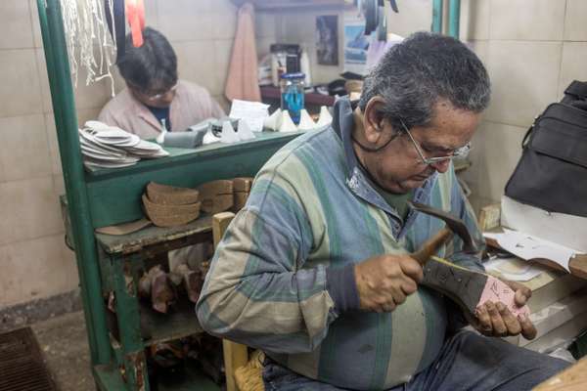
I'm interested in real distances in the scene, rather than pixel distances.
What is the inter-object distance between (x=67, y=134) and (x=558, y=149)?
5.76 feet

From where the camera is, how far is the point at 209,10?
3701 mm

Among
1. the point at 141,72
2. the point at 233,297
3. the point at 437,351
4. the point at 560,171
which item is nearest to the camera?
the point at 233,297

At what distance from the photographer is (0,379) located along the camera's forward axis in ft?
9.23

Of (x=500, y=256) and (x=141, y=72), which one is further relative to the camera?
(x=141, y=72)

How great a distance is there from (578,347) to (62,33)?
2275 millimetres

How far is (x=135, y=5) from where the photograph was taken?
86.4 inches

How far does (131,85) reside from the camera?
3.04 metres

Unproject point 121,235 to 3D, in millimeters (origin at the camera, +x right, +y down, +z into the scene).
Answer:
(-625, 144, 2156)

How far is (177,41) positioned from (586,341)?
2721 millimetres

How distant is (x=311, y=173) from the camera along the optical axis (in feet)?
4.68

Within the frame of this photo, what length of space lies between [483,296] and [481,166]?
1459 millimetres

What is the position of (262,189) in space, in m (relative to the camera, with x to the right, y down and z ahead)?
(-0.07, -0.01, 1.37)

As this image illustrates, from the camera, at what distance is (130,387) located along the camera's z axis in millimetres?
2221

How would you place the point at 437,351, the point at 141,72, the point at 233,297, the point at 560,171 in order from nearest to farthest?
1. the point at 233,297
2. the point at 437,351
3. the point at 560,171
4. the point at 141,72

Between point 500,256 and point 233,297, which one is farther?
point 500,256

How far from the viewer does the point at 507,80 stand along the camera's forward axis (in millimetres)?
2631

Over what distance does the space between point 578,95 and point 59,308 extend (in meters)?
2.90

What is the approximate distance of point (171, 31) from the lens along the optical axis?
3.58 meters

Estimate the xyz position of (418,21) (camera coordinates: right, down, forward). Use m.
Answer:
(0.63, -0.88, 3.00)

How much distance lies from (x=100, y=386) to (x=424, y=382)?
146 cm

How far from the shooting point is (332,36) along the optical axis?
3.73 meters

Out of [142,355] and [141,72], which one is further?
[141,72]
